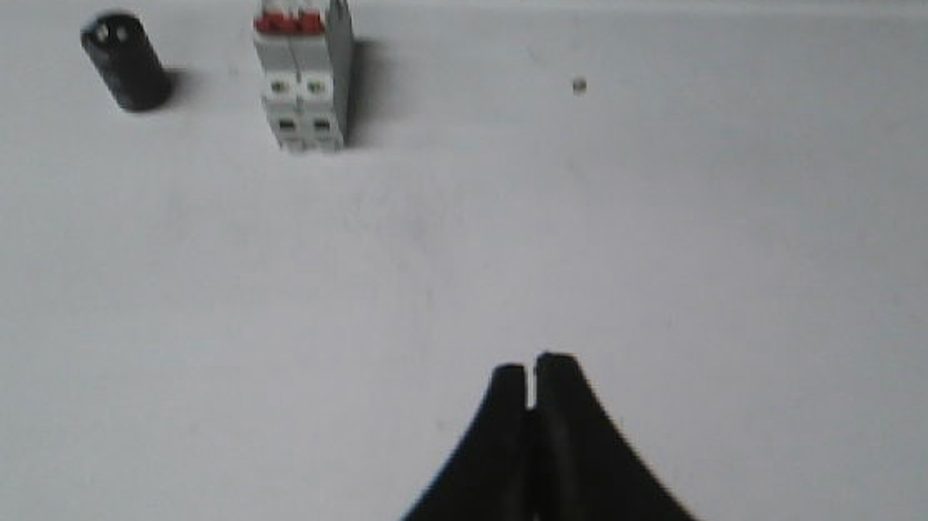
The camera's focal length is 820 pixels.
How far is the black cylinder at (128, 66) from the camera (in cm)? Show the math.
Real size: about 5.4 cm
Edges: (101, 15), (150, 109)
Apparent size = sqrt((150 - 101)^2 + (109 - 15)^2) = 106 px
Depth = focal length * real size / apparent size = 820 * 5.4 / 106 = 41.8 cm
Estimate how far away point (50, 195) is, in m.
0.422
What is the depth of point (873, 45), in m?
0.506
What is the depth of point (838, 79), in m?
0.491
